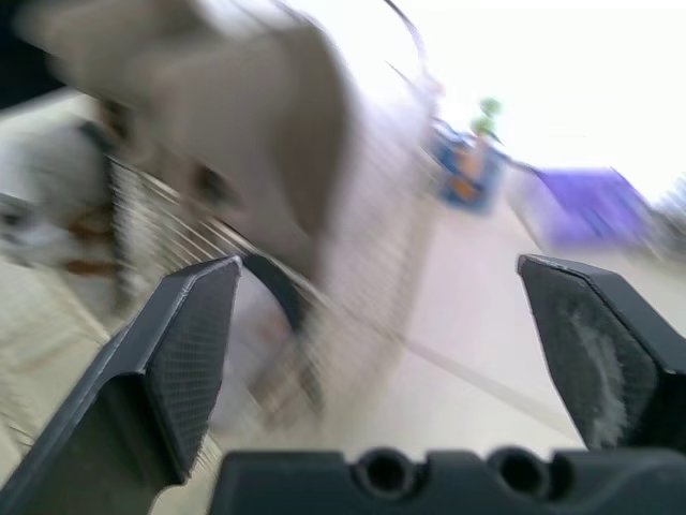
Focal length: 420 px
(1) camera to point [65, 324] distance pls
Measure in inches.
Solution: Roughly 15.3 in.
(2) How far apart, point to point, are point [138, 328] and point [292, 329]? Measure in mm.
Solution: Roughly 139 mm.
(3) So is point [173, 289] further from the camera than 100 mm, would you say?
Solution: No.
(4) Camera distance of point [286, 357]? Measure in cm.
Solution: Roughly 20.9 cm.
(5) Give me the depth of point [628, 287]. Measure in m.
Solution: Roughly 0.074 m.
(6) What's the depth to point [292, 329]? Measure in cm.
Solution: Roughly 20.2 cm.
